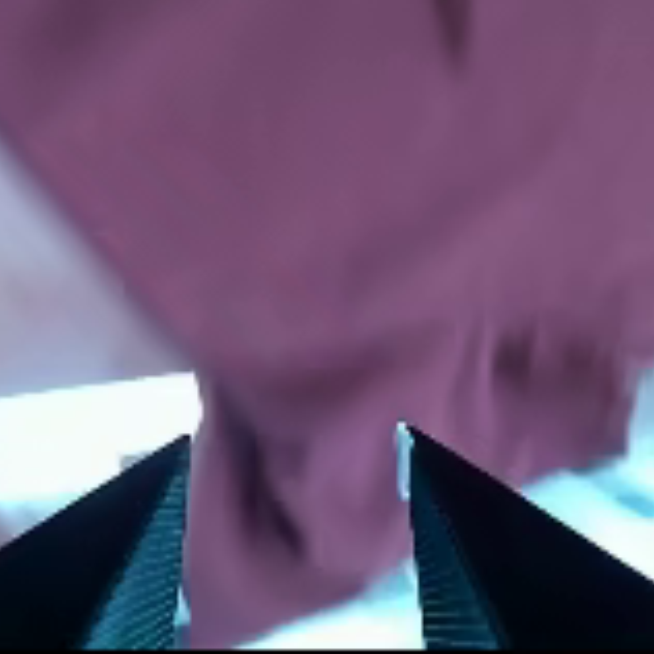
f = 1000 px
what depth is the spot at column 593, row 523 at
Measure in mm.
It's 456 mm away.
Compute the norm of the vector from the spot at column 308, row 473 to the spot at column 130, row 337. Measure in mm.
About 98 mm, straight-line.
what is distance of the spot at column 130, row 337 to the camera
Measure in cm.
Around 26.7 cm.
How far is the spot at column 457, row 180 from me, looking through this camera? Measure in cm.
It's roughly 29.6 cm from the lens.
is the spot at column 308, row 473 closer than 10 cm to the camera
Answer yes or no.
no
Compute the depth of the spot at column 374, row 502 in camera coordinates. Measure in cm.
Its depth is about 36.7 cm.
